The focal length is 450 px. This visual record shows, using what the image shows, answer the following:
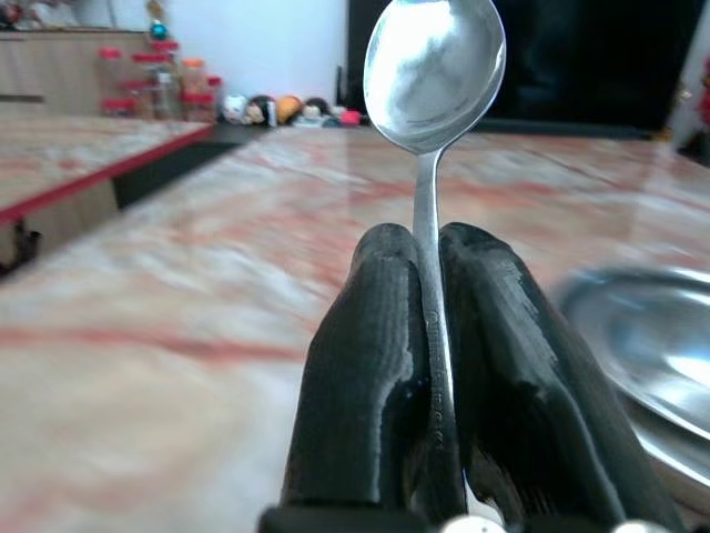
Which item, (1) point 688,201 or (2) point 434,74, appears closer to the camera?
(2) point 434,74

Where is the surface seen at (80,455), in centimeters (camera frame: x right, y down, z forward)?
(-12.9, 9.1, 20.9)

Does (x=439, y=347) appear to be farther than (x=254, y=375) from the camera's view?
No

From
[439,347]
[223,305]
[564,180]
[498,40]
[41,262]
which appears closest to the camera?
[439,347]

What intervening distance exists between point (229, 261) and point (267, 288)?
0.061 m

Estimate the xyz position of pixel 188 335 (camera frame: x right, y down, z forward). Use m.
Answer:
(-0.109, 0.048, 0.293)

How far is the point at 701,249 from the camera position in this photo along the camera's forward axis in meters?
0.422

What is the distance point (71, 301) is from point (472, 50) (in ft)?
1.085

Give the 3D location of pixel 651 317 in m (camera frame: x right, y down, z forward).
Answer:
(0.166, 0.031, 0.250)

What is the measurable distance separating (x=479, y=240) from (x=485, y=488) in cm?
4.2

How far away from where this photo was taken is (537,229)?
458mm

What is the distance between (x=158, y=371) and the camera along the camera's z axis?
0.263m

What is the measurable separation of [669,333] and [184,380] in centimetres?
27.2

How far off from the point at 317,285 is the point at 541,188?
380mm

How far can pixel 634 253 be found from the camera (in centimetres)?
41.0

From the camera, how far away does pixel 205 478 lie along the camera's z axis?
20.0 cm

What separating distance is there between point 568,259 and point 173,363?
33.2cm

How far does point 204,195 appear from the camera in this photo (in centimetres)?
55.0

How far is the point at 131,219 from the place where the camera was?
1.561 ft

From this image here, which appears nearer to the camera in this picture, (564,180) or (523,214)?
(523,214)

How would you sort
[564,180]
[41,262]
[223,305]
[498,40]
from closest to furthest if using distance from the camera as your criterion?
1. [498,40]
2. [223,305]
3. [41,262]
4. [564,180]

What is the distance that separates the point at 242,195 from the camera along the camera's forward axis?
0.551m

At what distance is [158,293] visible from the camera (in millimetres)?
341
